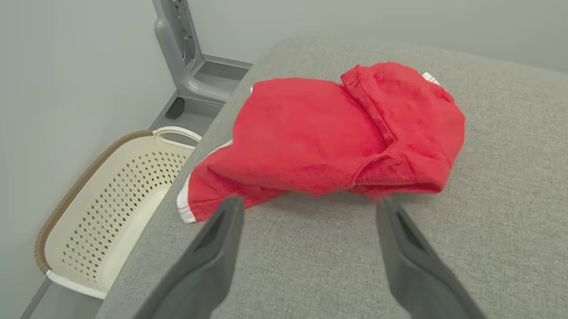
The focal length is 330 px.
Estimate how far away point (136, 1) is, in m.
0.620
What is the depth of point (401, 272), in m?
0.083
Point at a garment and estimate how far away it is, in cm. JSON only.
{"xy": [363, 135], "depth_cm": 25.7}
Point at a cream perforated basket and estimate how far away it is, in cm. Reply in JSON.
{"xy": [95, 224], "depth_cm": 60.2}
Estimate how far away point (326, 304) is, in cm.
24.2
